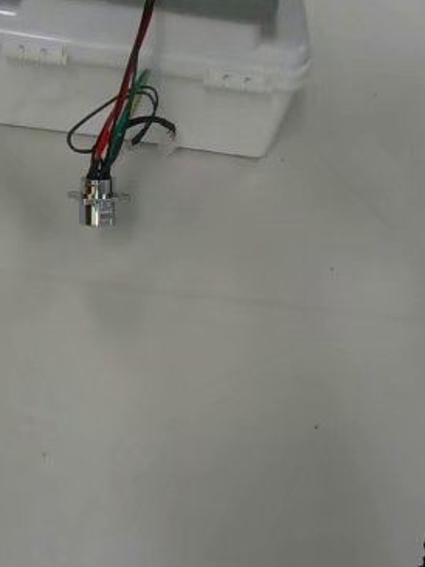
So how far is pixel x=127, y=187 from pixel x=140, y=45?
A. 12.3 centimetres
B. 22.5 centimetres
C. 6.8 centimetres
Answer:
A
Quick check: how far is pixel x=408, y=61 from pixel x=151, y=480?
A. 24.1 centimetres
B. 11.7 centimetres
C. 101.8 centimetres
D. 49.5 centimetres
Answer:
D
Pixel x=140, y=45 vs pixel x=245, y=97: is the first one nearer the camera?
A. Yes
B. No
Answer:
A
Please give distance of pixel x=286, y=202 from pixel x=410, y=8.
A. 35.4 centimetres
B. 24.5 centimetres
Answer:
A
